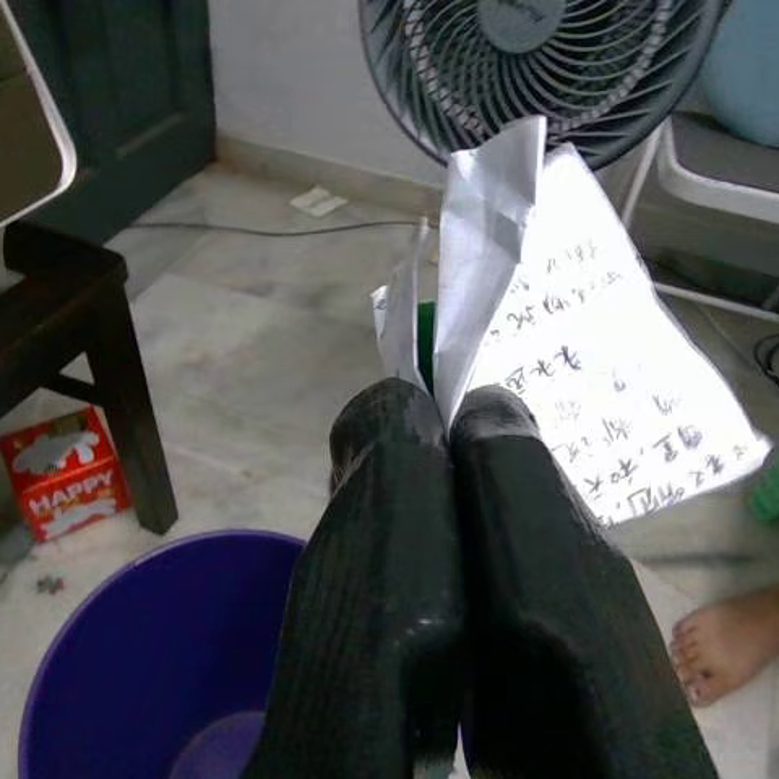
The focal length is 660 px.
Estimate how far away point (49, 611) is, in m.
0.810
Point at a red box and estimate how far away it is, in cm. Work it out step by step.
Pixel: (65, 471)
Opposite edges: (47, 420), (82, 526)
Span in the image = √((82 − 47)² + (526 − 420)²) = 112 px
True span ≈ 14.8 cm
Distance = focal length × true span ÷ span in the image = 660 × 14.8 ÷ 112 = 87.2 cm
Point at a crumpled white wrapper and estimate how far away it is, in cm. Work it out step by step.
Pixel: (580, 341)
Opposite edges: (446, 187), (658, 508)
Span in the image = √((658 − 446)² + (508 − 187)²) = 385 px
True span ≈ 6.7 cm
Distance = focal length × true span ÷ span in the image = 660 × 6.7 ÷ 385 = 11.5 cm
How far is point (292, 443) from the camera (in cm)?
103.3
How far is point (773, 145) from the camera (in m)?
1.060
